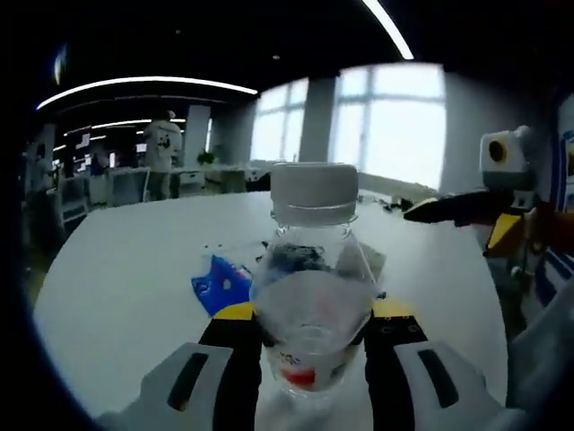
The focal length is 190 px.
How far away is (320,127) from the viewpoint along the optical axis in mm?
2828

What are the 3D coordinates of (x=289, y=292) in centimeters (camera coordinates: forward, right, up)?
(6.7, -0.7, -2.6)

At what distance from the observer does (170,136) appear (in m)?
1.735

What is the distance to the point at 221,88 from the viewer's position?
369.9 cm

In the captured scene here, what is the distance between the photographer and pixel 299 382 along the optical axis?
7.5 centimetres

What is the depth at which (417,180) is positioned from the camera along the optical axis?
2061 millimetres

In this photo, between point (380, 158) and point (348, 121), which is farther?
point (348, 121)

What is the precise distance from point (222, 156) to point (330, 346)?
577.8 centimetres

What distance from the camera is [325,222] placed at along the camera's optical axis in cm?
6.2

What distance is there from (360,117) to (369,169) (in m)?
0.801

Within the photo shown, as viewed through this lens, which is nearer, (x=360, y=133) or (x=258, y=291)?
(x=258, y=291)

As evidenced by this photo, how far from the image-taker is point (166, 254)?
312 mm

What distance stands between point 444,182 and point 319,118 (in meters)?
2.140

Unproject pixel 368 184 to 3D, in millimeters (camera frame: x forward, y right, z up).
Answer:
(2504, 842, 504)

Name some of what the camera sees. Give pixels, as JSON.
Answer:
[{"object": "clear plastic white-capped bottle", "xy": [309, 297]}]

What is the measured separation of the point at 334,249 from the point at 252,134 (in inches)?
187.60

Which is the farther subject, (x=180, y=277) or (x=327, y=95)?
(x=327, y=95)

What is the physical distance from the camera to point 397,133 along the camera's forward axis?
2104mm
